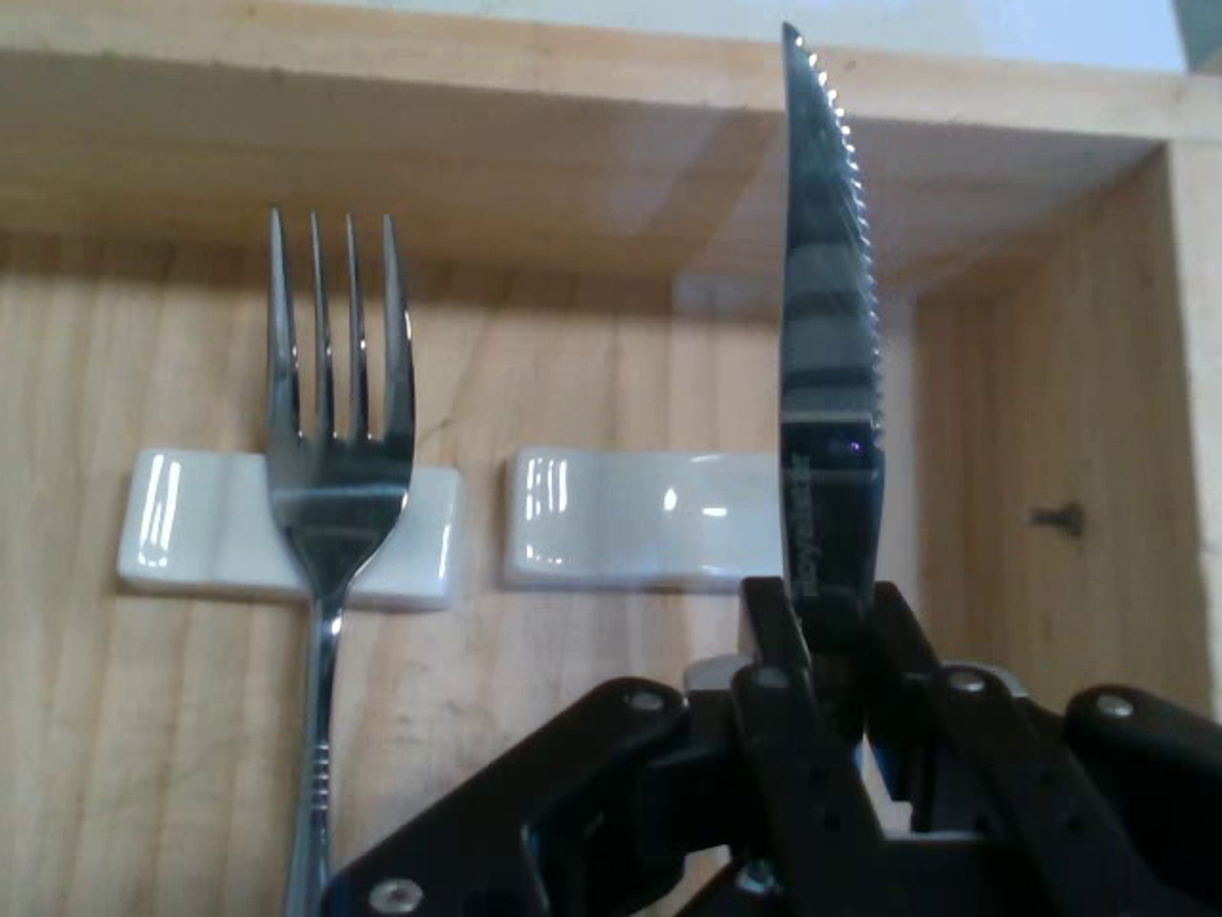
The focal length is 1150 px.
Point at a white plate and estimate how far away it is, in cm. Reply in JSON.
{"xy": [600, 520], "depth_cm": 27.1}
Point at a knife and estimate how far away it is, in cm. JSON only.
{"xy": [829, 314], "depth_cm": 16.7}
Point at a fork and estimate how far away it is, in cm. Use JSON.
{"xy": [337, 488], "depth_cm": 25.9}
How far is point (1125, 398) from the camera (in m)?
0.239
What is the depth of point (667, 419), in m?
0.294
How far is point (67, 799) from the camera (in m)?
0.258
